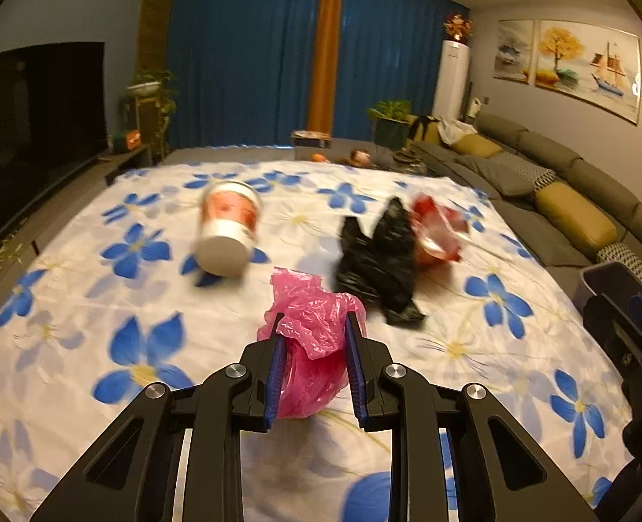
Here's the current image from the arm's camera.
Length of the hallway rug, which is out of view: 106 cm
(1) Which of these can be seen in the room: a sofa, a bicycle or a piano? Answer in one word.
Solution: Sofa
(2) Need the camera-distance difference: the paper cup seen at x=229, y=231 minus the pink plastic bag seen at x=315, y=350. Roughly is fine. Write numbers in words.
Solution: Thirteen centimetres
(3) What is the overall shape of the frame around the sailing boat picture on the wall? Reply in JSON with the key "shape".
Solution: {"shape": "rectangular"}
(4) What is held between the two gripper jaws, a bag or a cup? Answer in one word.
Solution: Bag
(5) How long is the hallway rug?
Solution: The hallway rug is 106 cm long.
